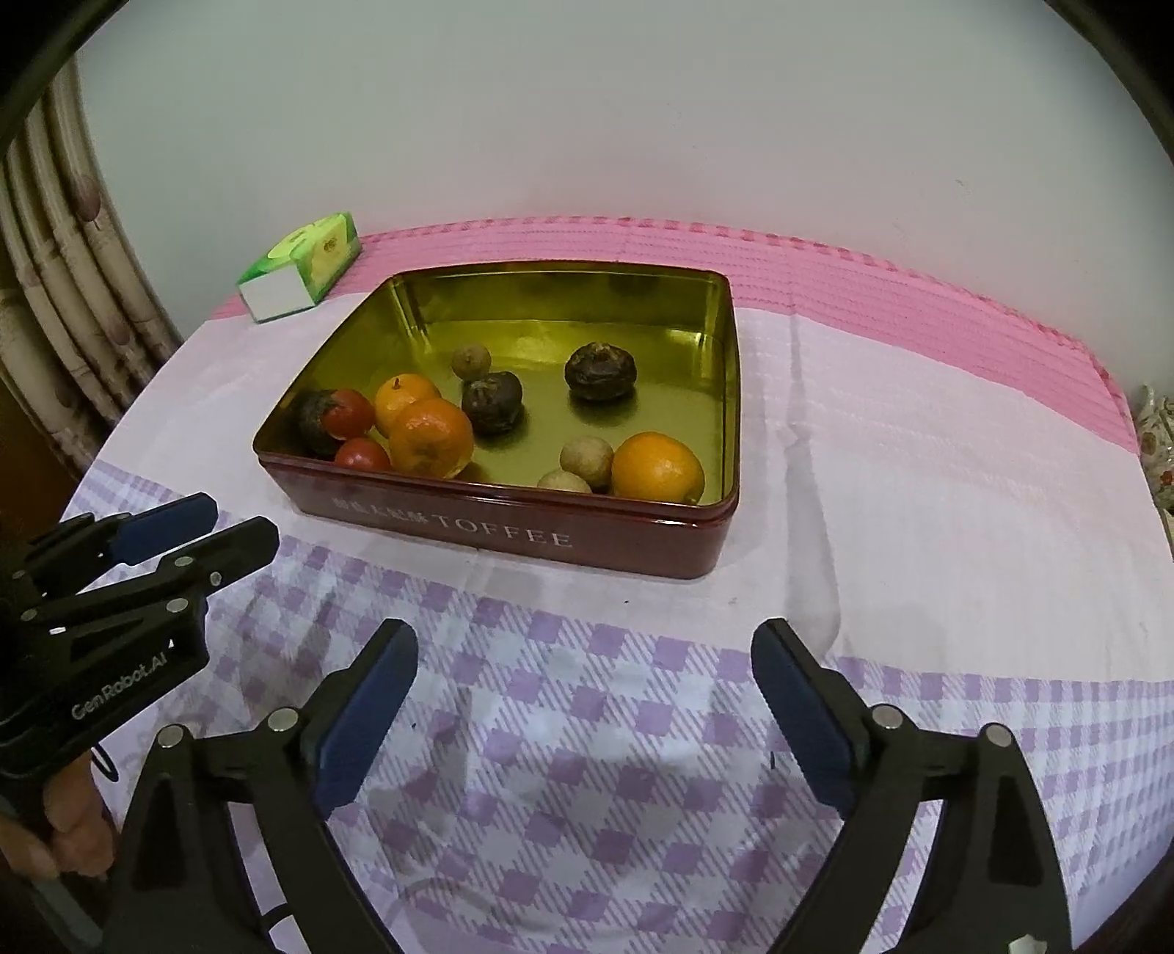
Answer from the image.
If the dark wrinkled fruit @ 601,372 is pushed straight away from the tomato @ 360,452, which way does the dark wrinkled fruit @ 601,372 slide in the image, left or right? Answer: right
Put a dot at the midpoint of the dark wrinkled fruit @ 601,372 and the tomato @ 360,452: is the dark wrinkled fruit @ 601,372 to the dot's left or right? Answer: right
